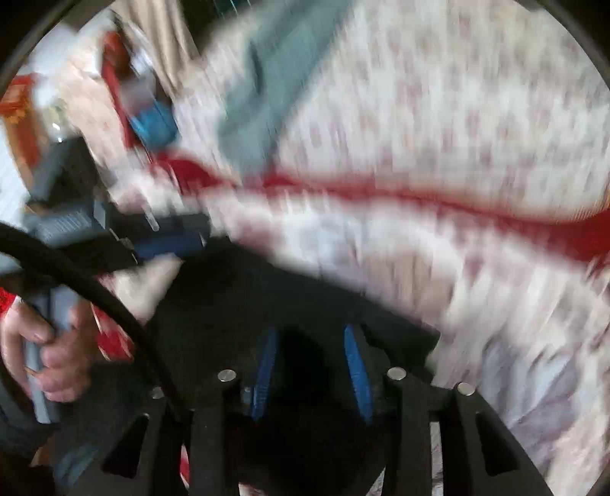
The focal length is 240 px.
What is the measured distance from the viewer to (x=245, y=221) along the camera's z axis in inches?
13.78

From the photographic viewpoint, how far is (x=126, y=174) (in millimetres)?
1133

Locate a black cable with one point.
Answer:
[95, 290]

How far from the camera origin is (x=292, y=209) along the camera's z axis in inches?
13.77

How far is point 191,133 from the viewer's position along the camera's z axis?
701mm

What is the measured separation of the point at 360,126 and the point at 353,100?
0.213 ft

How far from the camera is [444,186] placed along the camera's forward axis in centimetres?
33.0

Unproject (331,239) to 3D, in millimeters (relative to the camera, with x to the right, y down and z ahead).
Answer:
(28, -35, 267)

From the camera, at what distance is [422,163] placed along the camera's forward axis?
1.092ft

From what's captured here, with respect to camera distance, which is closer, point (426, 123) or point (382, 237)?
point (382, 237)

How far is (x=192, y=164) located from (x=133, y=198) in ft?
0.704

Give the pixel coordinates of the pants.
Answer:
[267,305]

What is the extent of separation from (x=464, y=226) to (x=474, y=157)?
5.87 inches

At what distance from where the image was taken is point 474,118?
0.255 meters

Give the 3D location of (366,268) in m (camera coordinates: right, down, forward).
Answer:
(0.056, -0.002, 0.215)

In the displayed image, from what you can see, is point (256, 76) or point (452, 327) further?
point (256, 76)

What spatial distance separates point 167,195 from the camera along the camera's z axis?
1.846 ft

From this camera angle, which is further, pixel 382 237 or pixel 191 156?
pixel 191 156

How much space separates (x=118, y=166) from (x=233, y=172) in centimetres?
123.4
